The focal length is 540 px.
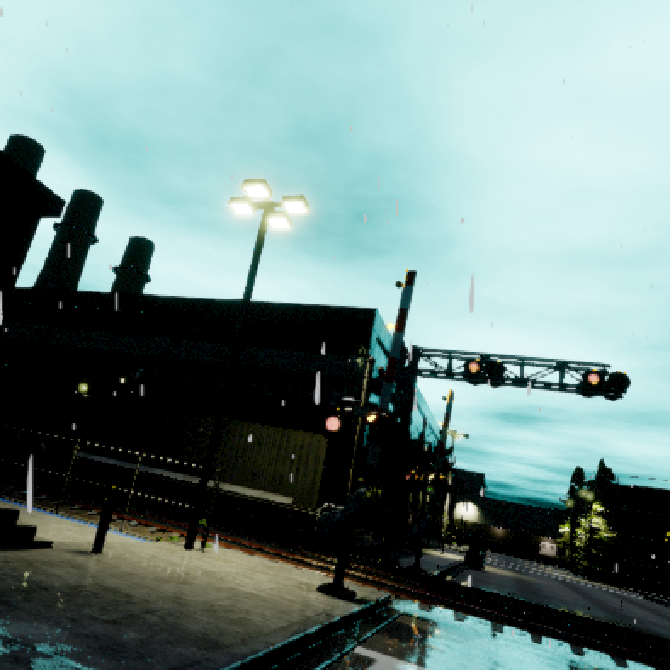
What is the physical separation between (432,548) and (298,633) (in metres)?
51.5

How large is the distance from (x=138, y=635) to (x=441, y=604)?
983 cm

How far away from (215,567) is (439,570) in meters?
17.2

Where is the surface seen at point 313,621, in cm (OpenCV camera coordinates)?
(-41, 436, 858)

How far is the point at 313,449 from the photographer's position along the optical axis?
20.3m

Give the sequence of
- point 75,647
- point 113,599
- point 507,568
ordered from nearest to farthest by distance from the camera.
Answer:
point 75,647 → point 113,599 → point 507,568

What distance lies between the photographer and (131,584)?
8.13m

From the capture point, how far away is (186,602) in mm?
7816

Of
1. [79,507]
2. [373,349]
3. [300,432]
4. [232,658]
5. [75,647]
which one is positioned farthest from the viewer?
[373,349]

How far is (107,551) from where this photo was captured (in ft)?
34.0

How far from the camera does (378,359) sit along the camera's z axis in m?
28.8

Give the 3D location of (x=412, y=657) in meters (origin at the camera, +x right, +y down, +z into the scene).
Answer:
(1.13, 5.14, 9.25)

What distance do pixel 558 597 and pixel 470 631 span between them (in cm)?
2089

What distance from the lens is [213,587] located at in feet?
30.9

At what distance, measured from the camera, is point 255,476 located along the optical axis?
67.3 ft

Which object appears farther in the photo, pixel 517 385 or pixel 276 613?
pixel 517 385

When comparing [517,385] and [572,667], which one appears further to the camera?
[517,385]

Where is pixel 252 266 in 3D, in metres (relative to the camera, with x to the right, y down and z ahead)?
(-2.50, -2.00, 15.48)

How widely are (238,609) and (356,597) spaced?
15.2 feet

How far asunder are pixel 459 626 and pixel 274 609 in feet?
19.2

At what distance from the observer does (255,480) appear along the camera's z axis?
2046cm

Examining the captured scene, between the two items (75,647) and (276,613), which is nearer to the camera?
(75,647)

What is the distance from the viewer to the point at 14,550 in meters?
8.44
